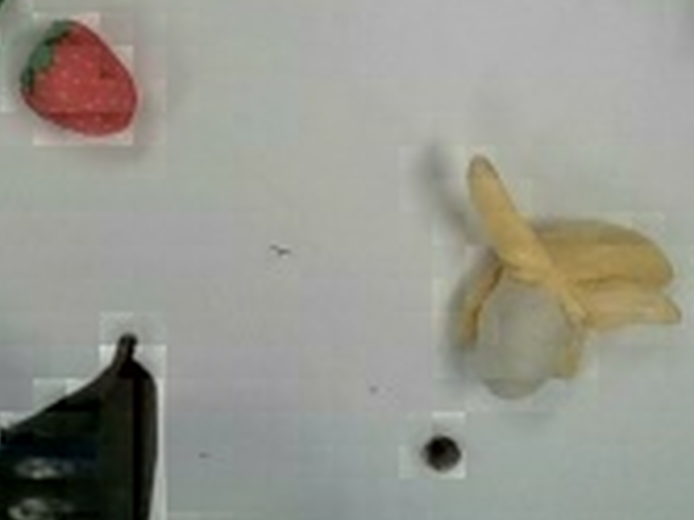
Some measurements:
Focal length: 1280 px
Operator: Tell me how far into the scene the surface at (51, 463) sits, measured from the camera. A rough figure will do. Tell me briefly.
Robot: 12 centimeters, roughly.
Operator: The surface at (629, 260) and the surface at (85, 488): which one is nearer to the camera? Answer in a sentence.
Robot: It's the surface at (85, 488).
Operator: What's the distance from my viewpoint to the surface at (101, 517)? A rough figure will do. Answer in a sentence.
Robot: Its depth is about 11 centimeters.
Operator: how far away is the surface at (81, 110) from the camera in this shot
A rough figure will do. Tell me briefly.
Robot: Somewhere near 56 centimeters.
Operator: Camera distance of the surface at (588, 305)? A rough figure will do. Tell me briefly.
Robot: 60 centimeters.
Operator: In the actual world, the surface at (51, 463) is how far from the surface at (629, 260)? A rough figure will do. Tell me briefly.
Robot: Around 51 centimeters.
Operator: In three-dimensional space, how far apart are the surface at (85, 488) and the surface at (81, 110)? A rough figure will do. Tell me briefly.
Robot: Roughly 46 centimeters in a straight line.
